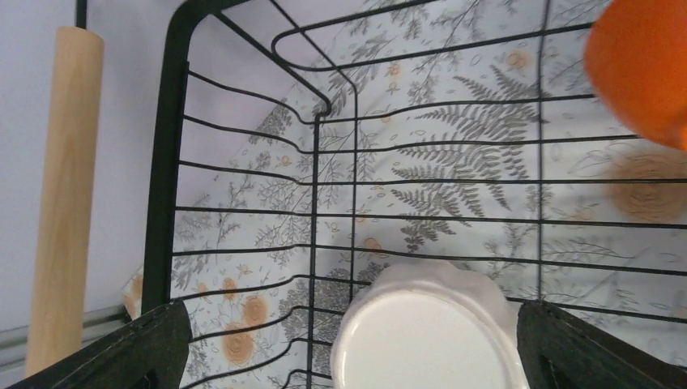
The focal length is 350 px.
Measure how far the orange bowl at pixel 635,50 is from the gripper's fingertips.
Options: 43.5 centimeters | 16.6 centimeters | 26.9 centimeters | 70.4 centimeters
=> 16.6 centimeters
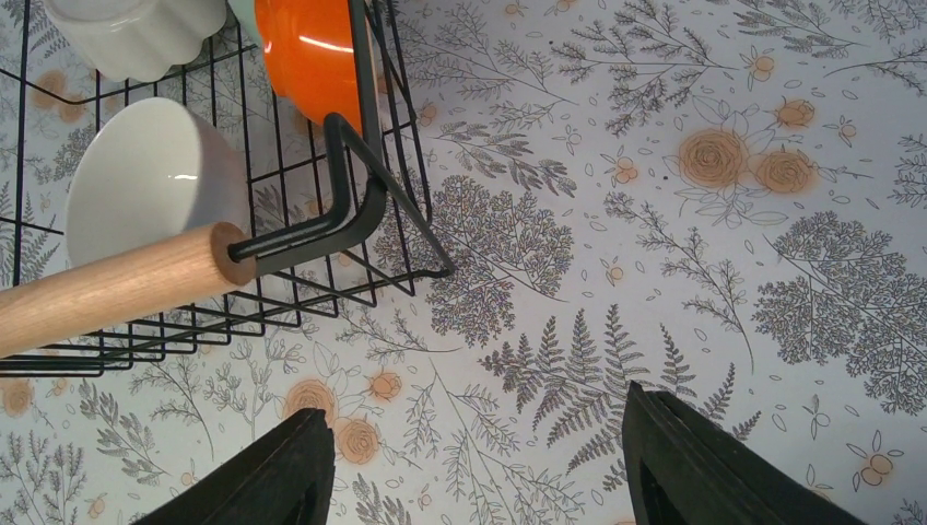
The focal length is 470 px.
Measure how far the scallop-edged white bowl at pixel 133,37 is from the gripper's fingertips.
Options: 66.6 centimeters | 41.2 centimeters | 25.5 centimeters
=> 41.2 centimeters
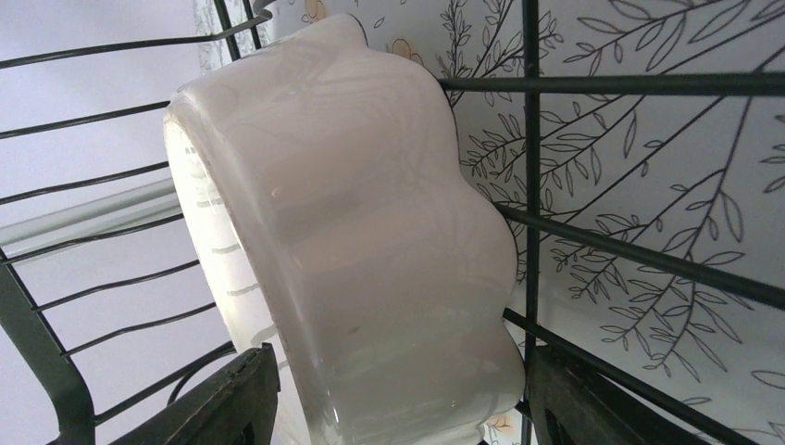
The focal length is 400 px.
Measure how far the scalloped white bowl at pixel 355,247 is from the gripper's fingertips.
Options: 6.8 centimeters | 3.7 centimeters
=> 3.7 centimeters
